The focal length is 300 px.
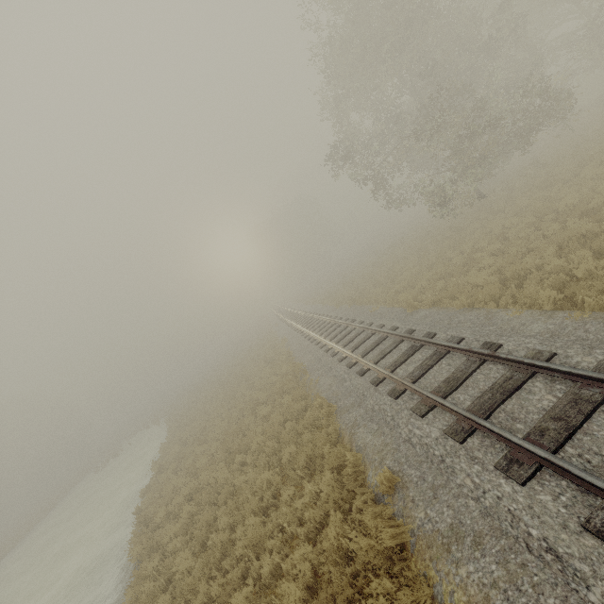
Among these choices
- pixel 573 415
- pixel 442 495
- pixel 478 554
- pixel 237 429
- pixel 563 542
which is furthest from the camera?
pixel 237 429

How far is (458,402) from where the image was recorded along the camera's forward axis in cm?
621

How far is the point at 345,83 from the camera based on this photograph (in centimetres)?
2069

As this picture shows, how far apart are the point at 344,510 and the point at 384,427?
1.97m

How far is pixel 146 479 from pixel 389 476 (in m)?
20.1

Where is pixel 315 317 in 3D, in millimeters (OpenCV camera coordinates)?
(1124, 1279, 24797)

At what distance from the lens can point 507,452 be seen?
457 centimetres

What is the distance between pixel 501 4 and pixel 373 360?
74.7 ft

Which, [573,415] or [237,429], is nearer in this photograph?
[573,415]

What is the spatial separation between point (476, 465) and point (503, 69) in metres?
28.4

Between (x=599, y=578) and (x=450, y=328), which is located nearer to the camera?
(x=599, y=578)

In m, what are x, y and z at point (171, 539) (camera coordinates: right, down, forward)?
(-4.42, 8.02, 10.20)

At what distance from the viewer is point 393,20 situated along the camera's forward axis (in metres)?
16.5

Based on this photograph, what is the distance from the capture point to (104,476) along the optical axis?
109ft

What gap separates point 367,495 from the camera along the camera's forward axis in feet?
20.1

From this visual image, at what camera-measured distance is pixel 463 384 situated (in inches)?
258

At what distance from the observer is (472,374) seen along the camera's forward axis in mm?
6645

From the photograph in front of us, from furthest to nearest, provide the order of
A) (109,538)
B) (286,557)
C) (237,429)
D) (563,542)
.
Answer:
(109,538) → (237,429) → (286,557) → (563,542)

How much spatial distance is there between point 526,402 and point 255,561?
21.5ft

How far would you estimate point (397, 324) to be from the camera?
475 inches

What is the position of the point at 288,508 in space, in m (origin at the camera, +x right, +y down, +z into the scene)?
(-0.33, 5.02, 7.35)
